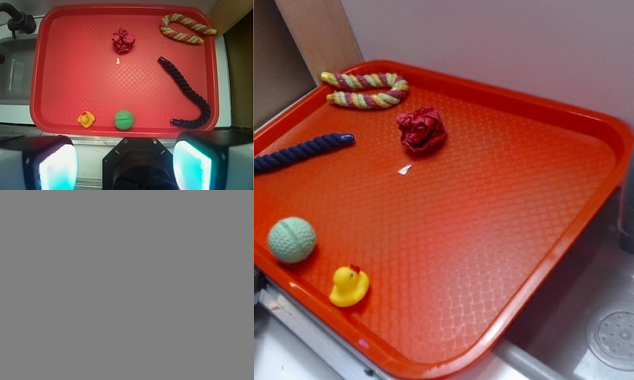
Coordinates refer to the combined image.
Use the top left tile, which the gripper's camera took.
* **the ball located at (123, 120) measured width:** 3.9 centimeters
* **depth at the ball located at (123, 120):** 26.1 centimeters
